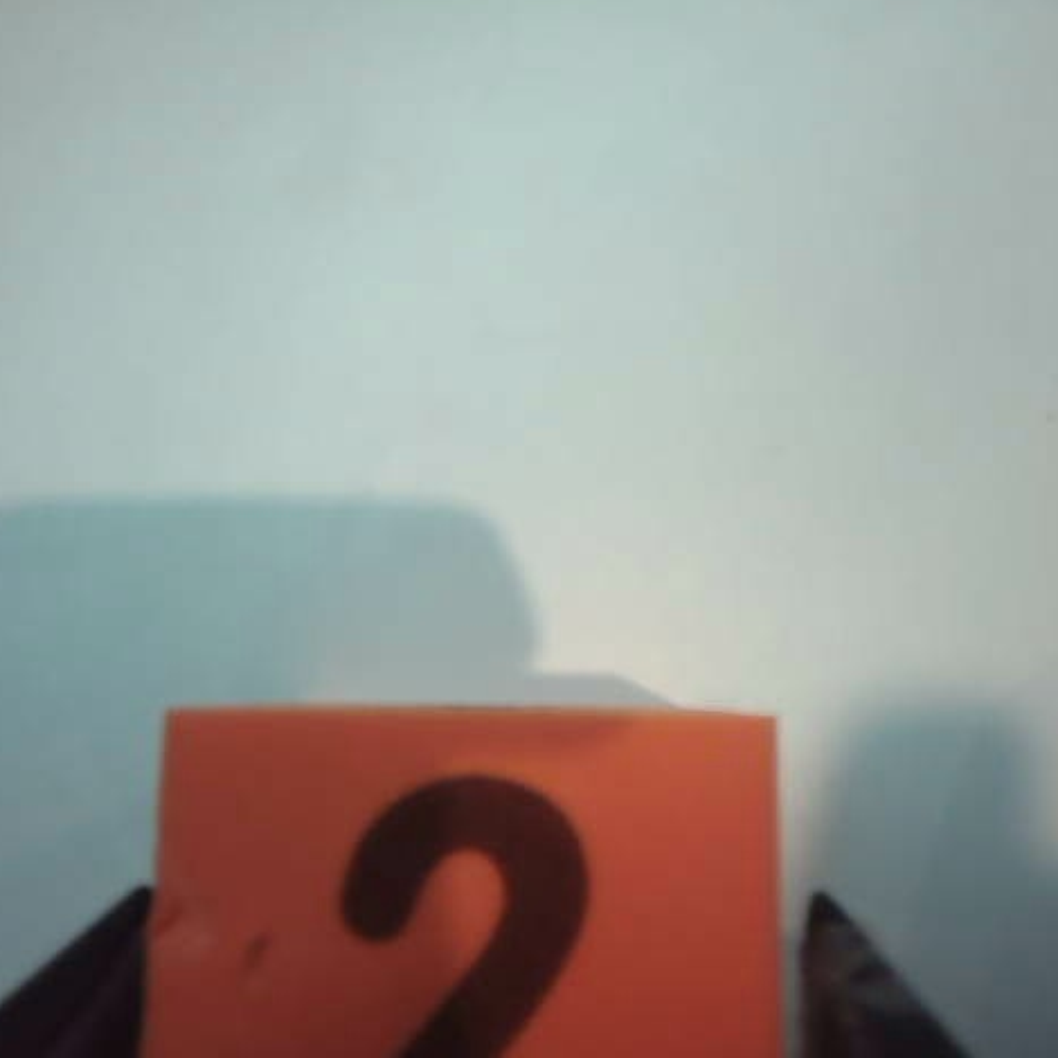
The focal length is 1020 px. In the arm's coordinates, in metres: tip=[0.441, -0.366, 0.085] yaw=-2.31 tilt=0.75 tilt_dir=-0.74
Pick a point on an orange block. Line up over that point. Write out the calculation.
Orange block: at (397, 883)
Where the gripper would land: (479, 929)
Offset right in the image ≈ -0.005 m
Offset up in the image ≈ 0.006 m
Image right, in the arm's axes = (cos(yaw), sin(yaw)) = (cos(-2.31), sin(-2.31)) = (-0.674, -0.739)
Image up, in the arm's axes = (-sin(yaw), cos(yaw)) = (0.739, -0.674)
Move = offset right * image right + offset up * image up = -0.005 * (-0.674, -0.739) + 0.006 * (0.739, -0.674) = (0.008, 0.000) m
Goal = tip + move = (0.441, -0.366) + (0.008, 0.000) = (0.449, -0.366) m
Length of the move = sqrt(0.008^2 + 0.000^2) = 0.008 m
Lined up already (within 0.02 m)? 0.008 < 0.02, so yes
